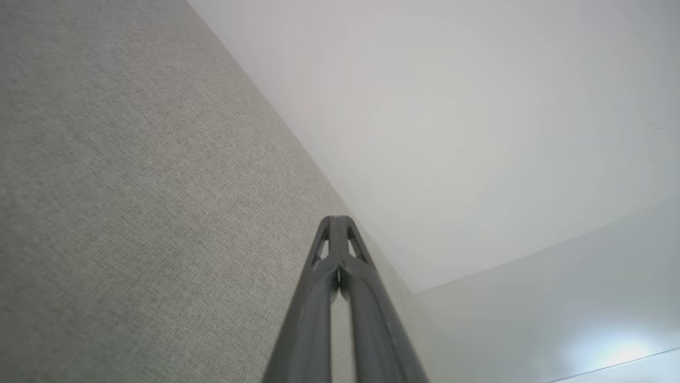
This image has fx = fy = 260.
Measured from the camera, the closer of the desk near [132, 213] and the point at [604, 85] is the desk near [132, 213].
From where the picture was taken, the point at [560, 228] is about 69.6 cm away.
Relative to the camera, the wall near [452, 133] sits at a depth of 58.4 cm.
